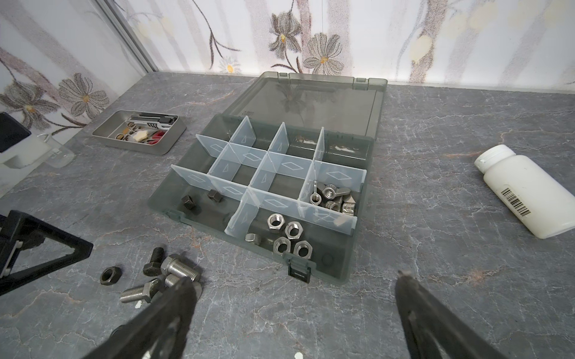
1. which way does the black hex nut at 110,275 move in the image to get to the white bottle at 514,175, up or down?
Up
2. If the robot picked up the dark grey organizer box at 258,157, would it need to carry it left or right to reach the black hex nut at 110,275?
Left
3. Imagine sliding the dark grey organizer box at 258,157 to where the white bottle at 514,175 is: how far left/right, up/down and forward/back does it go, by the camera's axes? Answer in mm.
Right: 327 millimetres, down: 27 millimetres, back: 83 millimetres
